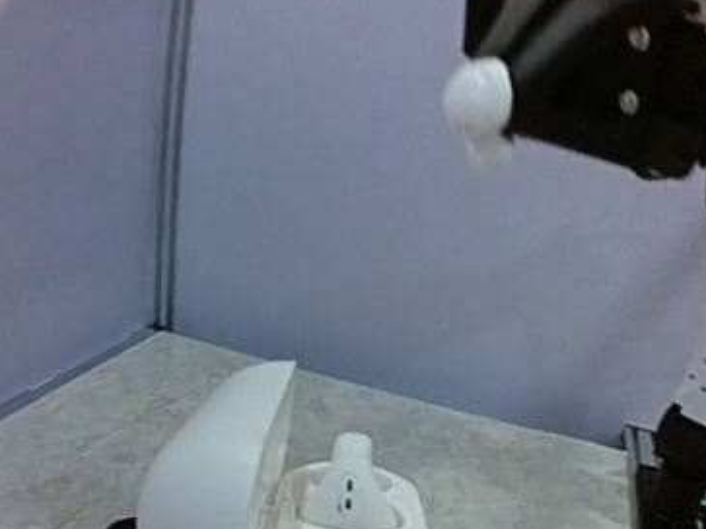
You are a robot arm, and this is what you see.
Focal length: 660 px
Depth-wise, which is further back, the point at (39, 197) or the point at (288, 123)?
Answer: The point at (288, 123) is the more distant one.
Work out how far the point at (617, 448) is from the point at (39, 197). (in cm)
Answer: I get 83.8 centimeters.
Please tell me the depth of the point at (376, 179) as seen from the camera. (in cm)
Answer: 89.6 centimeters or so.
How far into the scene is the point at (617, 448), counting from the camera? (in cm)
Answer: The point at (617, 448) sits about 86.0 centimeters away.
Estimate the real-world distance between the point at (113, 193) and the point at (72, 387). (in cm)
Answer: I'd say 28.0 centimeters.
How far away from the viewer does the point at (74, 290) sit? (in cm)
Answer: 84.1 centimeters.
What's the distance from my viewpoint to the point at (72, 387)? (in cm)
Answer: Around 77.4 centimeters.
